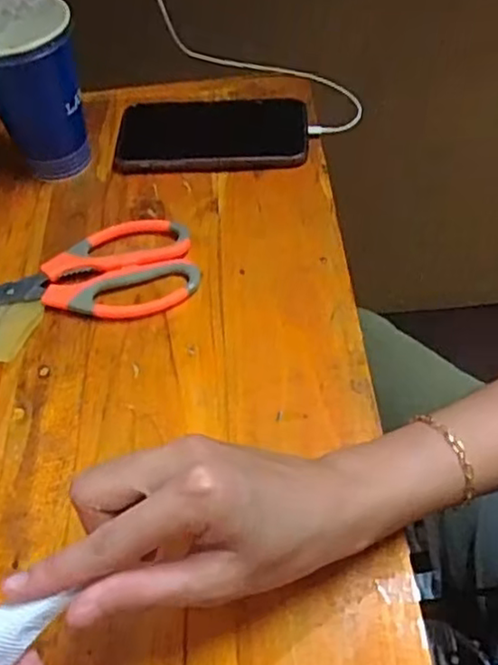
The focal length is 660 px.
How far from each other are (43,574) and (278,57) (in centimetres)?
46.5

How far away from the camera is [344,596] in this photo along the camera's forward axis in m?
0.317

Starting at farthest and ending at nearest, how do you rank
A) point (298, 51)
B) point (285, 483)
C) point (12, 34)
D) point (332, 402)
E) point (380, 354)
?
point (380, 354)
point (298, 51)
point (12, 34)
point (332, 402)
point (285, 483)

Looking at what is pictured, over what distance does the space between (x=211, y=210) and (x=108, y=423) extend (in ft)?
0.612

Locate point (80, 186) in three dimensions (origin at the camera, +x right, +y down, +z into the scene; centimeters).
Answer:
(-13.1, -11.4, 51.2)

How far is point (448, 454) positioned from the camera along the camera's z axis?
314 millimetres

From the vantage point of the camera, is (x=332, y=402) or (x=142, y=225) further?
(x=142, y=225)

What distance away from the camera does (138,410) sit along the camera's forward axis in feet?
1.278

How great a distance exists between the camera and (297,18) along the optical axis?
497mm

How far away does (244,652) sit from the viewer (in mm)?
307

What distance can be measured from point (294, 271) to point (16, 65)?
0.744 ft

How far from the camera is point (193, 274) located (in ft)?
1.466

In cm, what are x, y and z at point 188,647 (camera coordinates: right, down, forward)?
(-2.8, 14.7, 30.9)

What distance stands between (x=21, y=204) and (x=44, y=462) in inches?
8.67

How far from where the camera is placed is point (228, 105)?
558mm

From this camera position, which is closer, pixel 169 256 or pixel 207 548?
pixel 207 548

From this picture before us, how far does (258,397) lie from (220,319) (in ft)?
0.214

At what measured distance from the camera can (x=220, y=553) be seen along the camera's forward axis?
10.27 inches

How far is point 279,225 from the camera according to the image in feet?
1.575

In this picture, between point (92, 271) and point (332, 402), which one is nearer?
point (332, 402)

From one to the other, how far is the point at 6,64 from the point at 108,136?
0.434 feet

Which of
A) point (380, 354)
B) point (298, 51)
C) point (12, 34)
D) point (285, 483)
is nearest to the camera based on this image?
point (285, 483)

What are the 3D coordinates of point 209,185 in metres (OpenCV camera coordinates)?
(-0.031, -0.114, 0.511)
